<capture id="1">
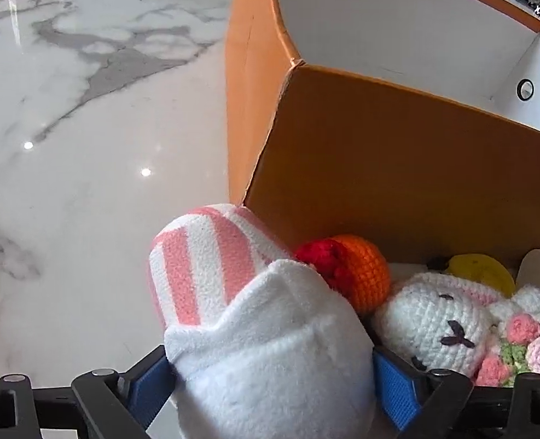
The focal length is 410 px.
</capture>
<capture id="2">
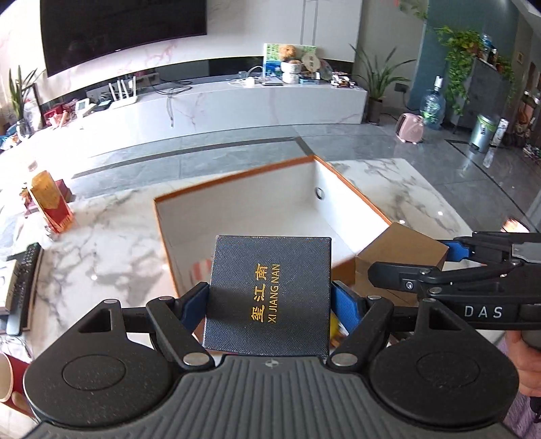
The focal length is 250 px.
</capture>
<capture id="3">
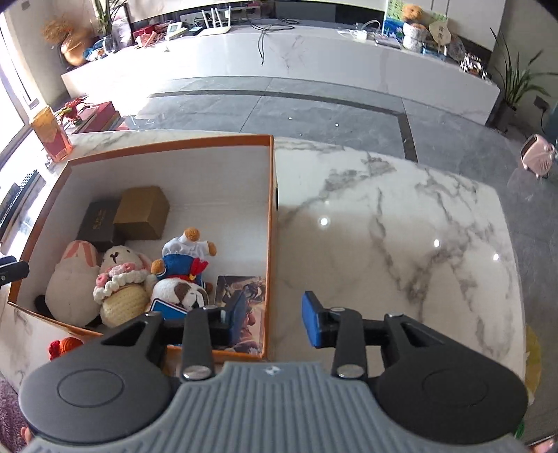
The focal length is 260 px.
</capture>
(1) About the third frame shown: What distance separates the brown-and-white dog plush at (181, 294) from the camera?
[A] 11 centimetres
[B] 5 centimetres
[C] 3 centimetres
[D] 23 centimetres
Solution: D
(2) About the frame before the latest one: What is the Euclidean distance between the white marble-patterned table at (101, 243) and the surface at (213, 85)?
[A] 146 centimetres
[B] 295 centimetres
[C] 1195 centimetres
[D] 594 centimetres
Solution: A
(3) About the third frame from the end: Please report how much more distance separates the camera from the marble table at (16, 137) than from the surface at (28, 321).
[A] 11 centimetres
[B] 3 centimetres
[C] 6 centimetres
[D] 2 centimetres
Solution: C
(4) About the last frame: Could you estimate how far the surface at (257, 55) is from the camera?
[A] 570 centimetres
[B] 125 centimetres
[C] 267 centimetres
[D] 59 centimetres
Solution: B
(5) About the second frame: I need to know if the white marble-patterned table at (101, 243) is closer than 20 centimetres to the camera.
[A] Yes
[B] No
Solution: B
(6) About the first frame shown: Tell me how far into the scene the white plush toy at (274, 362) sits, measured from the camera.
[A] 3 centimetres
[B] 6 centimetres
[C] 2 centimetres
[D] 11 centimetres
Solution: D
